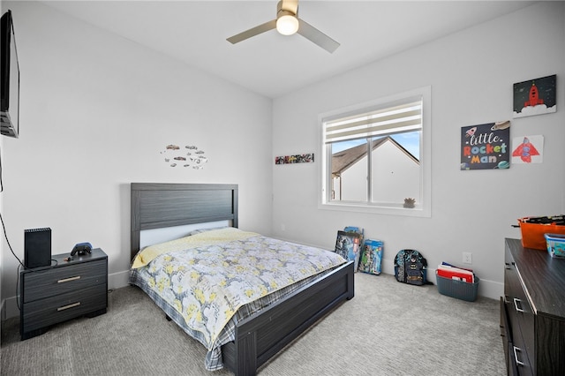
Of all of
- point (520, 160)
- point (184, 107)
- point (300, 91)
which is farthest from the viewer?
point (300, 91)

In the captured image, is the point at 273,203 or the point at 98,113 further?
the point at 273,203

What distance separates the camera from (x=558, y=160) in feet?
7.39

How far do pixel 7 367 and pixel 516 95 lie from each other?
4573 millimetres

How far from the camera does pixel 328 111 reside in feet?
12.9

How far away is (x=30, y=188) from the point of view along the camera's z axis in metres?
2.31

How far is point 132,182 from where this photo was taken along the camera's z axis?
2967mm

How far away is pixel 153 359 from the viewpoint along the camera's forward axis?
1.70m

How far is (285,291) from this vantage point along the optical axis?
192 cm

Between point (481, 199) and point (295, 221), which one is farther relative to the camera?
point (295, 221)

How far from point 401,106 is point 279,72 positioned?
178 cm

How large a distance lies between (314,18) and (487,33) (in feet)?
5.87

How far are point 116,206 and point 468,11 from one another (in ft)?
13.7

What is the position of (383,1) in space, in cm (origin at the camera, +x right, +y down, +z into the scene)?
(93, -171, 231)

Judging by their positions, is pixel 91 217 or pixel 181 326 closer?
pixel 181 326

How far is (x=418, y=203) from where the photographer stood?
10.5ft

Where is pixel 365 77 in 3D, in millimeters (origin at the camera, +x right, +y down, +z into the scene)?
(1164, -1546, 3510)

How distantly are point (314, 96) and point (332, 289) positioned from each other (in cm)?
302

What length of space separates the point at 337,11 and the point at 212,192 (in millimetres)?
2678

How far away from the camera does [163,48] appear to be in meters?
3.11

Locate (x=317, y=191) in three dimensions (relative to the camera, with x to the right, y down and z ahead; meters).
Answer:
(0.57, 0.06, 4.09)

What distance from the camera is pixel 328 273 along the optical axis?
2328 mm

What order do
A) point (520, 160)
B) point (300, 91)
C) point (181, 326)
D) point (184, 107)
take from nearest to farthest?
point (181, 326), point (520, 160), point (184, 107), point (300, 91)
